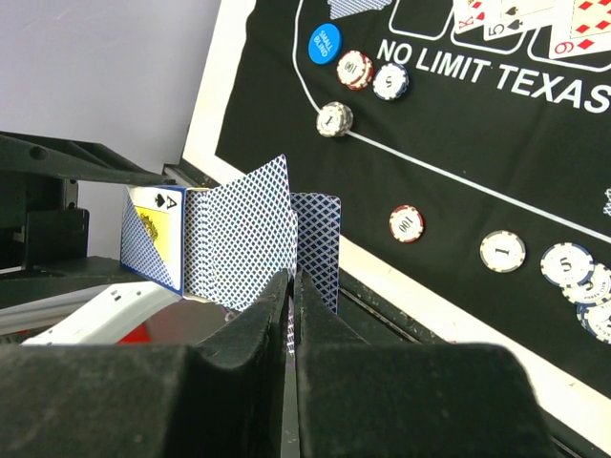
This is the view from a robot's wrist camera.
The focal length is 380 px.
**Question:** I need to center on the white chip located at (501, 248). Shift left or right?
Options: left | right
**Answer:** right

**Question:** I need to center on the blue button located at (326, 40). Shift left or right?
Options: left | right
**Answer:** right

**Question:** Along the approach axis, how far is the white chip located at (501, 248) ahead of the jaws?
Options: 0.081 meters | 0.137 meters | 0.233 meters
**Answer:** 0.137 meters

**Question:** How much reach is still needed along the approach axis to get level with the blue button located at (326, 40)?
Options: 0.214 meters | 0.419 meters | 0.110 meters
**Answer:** 0.419 meters

